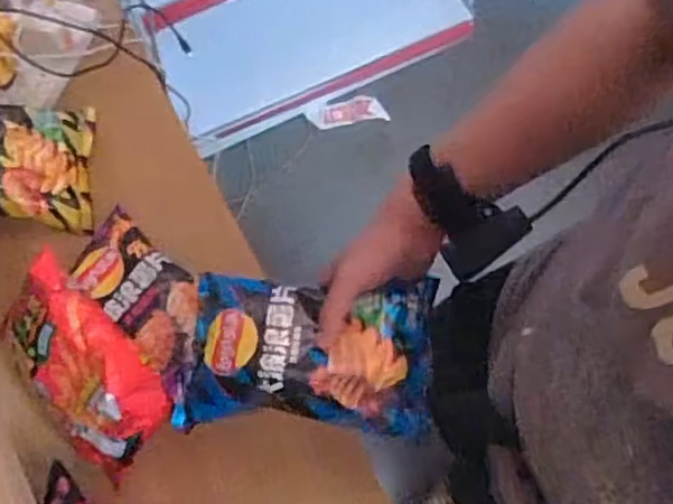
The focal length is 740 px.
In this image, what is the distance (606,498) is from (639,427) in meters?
0.047

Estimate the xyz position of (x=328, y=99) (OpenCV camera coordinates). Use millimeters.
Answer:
(-17, -337, 1622)

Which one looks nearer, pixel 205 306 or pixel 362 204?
pixel 205 306

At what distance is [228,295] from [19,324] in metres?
0.196

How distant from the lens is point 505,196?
22.44 inches

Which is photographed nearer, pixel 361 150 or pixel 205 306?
pixel 205 306

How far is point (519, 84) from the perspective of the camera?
0.531 m

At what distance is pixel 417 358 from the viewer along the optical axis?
0.584 m

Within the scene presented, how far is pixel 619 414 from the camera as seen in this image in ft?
1.188

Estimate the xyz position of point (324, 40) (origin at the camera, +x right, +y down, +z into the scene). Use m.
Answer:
(-0.025, -0.424, 1.479)

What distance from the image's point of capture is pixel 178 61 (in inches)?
53.05

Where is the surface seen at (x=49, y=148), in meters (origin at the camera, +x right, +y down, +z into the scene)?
(-0.294, -0.106, 0.752)

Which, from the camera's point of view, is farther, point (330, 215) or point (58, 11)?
point (330, 215)

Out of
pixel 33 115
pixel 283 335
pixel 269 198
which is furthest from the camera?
pixel 269 198

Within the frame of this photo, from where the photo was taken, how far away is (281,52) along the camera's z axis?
145.1cm

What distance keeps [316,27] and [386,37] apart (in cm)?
15.6

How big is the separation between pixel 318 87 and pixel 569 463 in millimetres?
1230

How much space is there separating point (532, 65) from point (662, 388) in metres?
0.268

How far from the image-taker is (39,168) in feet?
2.451

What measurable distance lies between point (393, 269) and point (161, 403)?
0.770 ft

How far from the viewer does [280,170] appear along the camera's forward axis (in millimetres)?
1642

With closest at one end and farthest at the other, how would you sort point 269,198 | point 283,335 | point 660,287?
point 660,287
point 283,335
point 269,198

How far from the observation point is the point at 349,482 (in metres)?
0.792
